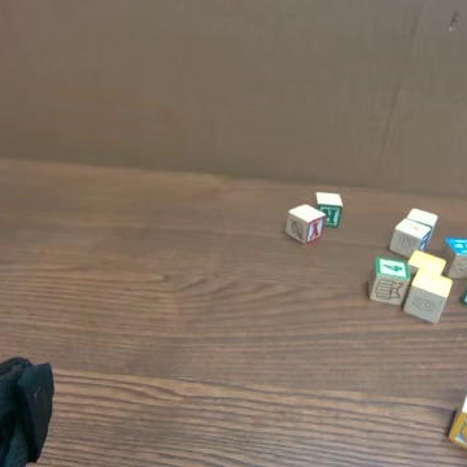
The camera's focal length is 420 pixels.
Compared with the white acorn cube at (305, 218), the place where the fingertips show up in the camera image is lower.
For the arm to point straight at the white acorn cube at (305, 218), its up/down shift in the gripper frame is 114 mm down.
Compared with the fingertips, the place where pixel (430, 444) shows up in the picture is lower.
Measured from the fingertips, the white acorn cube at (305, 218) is 374 mm away.
